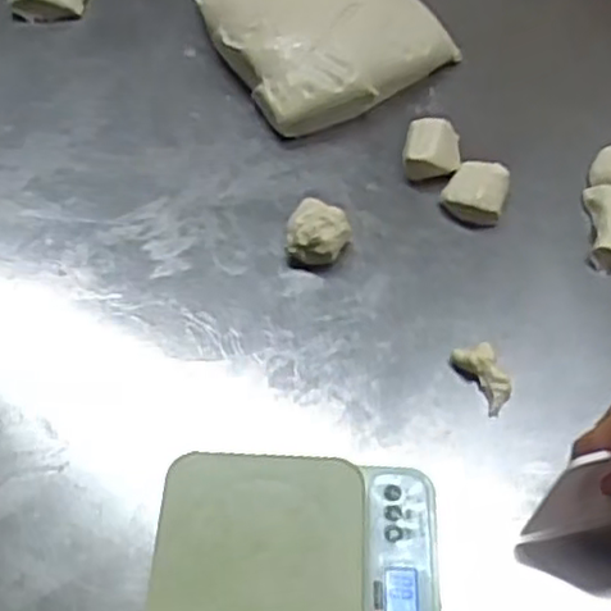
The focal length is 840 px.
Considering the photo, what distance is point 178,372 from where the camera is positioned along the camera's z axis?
0.665m

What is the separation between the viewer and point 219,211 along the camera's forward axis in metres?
0.775

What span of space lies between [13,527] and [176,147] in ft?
1.302

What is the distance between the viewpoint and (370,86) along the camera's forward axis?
819 millimetres

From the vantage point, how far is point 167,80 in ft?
2.894

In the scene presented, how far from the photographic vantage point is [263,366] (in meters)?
0.674

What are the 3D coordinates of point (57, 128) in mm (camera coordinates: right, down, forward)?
(-247, -175, 837)

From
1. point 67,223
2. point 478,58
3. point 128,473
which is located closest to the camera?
point 128,473

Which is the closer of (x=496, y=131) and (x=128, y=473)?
(x=128, y=473)

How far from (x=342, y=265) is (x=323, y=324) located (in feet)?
0.205

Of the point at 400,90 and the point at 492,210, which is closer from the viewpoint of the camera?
the point at 492,210

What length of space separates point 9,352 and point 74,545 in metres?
0.180

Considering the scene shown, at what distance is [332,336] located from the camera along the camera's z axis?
685 millimetres

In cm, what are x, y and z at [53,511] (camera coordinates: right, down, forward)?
(-18.4, 15.1, 60.6)

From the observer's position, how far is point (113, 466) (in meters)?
0.628

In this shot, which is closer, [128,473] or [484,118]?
[128,473]

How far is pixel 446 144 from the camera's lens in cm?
78.9

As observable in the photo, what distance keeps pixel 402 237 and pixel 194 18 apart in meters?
0.380

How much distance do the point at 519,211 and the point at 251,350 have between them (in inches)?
10.83

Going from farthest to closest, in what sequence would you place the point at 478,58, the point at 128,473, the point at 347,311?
the point at 478,58 > the point at 347,311 > the point at 128,473

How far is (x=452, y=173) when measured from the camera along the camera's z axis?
790 mm

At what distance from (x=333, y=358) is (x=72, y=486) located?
0.733 ft

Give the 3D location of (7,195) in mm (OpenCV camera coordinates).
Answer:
(-281, -103, 790)
